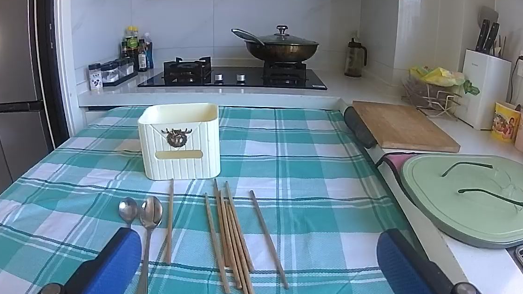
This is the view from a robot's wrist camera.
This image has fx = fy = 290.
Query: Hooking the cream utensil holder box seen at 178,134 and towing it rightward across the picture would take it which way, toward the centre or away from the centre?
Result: toward the centre
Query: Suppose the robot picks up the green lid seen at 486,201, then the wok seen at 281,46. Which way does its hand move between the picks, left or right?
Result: left
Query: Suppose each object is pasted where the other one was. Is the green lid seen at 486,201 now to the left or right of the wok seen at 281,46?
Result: left
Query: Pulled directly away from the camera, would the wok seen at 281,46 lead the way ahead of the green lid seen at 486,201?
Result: yes
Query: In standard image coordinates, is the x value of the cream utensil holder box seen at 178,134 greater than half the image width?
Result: no
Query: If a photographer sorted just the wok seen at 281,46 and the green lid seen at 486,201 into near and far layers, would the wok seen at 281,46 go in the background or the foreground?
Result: the background
